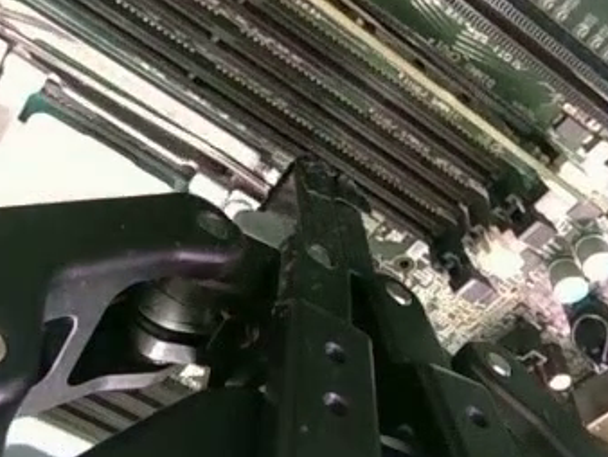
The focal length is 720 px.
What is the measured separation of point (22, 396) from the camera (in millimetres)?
68

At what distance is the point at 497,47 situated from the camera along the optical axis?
15.4cm

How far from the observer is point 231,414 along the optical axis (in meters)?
0.081

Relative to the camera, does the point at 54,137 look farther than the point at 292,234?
Yes

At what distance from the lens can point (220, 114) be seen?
16.5cm

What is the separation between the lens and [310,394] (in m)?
0.081

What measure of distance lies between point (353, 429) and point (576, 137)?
11.0cm

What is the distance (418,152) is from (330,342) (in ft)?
0.285

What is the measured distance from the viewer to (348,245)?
130mm

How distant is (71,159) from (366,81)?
0.070 metres

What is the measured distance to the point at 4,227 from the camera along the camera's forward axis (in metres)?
0.084

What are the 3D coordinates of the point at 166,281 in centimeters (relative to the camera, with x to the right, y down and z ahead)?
(-2.0, 0.8, 10.4)

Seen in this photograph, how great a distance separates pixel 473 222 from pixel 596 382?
7.0cm

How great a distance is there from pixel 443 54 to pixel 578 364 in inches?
3.94

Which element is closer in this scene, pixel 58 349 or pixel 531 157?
pixel 58 349

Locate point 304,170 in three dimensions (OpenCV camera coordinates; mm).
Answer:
(0, -12, 151)

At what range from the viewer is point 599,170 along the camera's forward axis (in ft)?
0.556

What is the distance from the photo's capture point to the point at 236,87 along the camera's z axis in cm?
16.0

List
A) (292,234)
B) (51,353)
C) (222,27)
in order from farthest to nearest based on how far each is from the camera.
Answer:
(222,27) > (292,234) > (51,353)

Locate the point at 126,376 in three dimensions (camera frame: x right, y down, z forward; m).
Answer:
(-0.027, 0.022, 0.106)

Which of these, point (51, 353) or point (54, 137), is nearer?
point (51, 353)

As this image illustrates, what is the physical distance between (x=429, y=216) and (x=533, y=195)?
24 millimetres

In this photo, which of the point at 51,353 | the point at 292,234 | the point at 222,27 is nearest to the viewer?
the point at 51,353
